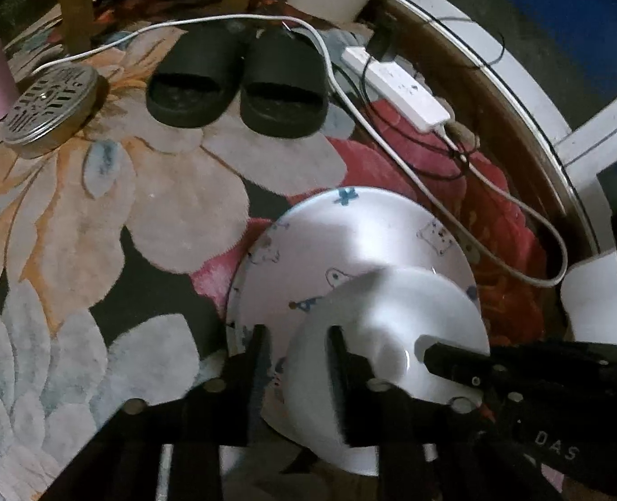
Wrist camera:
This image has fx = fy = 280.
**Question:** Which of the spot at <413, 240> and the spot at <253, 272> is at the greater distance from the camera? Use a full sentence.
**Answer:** Between the spot at <413, 240> and the spot at <253, 272>, the one lying at greater depth is the spot at <413, 240>.

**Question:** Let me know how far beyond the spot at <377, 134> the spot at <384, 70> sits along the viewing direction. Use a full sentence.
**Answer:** With the spot at <377, 134> set to zero depth, the spot at <384, 70> sits at 0.047m.

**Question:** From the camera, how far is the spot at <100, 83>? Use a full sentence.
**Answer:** The camera is separated from the spot at <100, 83> by 0.231m.

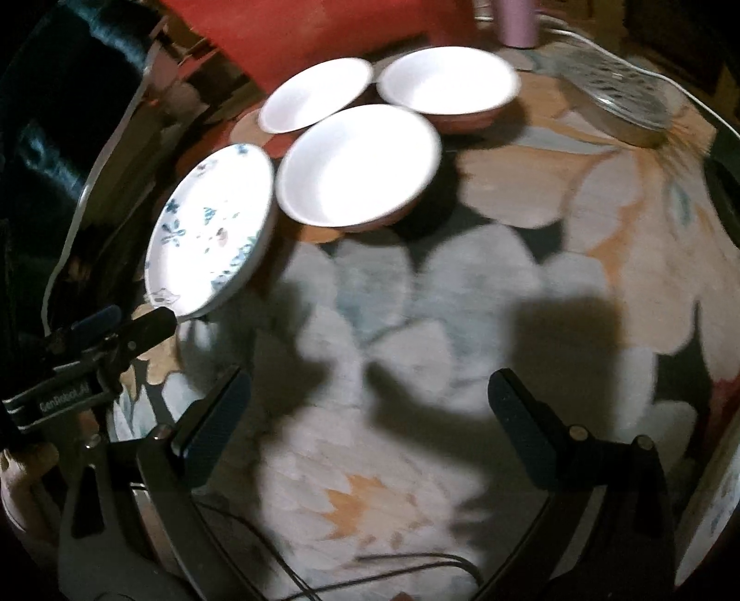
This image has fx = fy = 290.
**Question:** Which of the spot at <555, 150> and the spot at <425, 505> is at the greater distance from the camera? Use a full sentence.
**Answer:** Between the spot at <555, 150> and the spot at <425, 505>, the one lying at greater depth is the spot at <555, 150>.

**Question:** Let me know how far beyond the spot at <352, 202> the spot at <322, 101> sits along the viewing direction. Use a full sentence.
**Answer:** With the spot at <352, 202> set to zero depth, the spot at <322, 101> sits at 0.037m.

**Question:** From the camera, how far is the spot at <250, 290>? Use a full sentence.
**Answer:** The camera is separated from the spot at <250, 290> by 0.232m.

